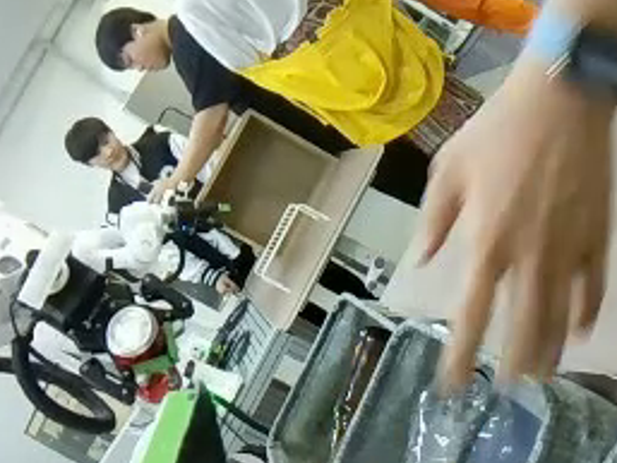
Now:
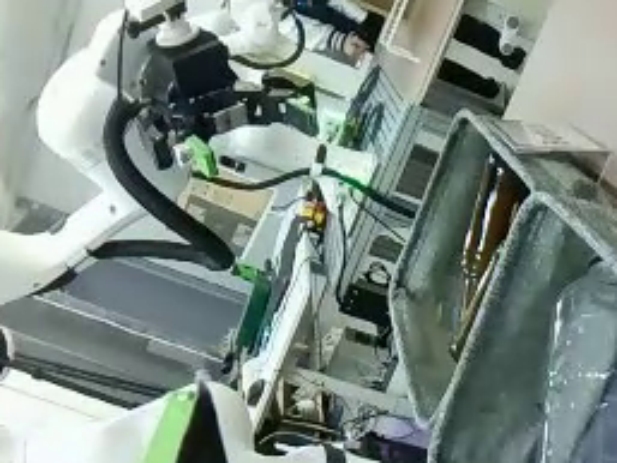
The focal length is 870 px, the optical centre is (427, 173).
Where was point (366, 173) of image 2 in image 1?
[230, 392]
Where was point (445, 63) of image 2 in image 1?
[309, 302]
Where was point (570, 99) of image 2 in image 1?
[429, 293]
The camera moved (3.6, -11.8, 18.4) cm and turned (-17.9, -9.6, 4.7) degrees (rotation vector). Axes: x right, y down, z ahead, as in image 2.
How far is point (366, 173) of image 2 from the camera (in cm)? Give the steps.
In image 1: (230, 392)
Lens distortion: too large to triangulate
Depth by eye ≈ 220.5 cm
